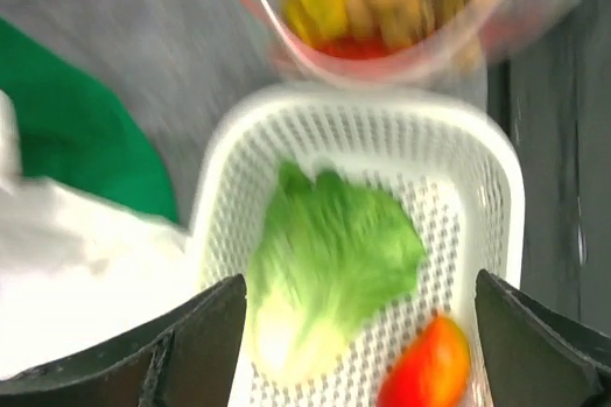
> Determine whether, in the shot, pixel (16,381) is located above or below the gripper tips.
Below.
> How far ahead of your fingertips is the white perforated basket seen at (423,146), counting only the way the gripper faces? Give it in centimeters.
21.7 cm.
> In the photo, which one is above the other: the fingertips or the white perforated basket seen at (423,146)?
The white perforated basket seen at (423,146).
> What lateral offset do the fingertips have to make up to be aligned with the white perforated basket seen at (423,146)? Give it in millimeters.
52 mm to the right.
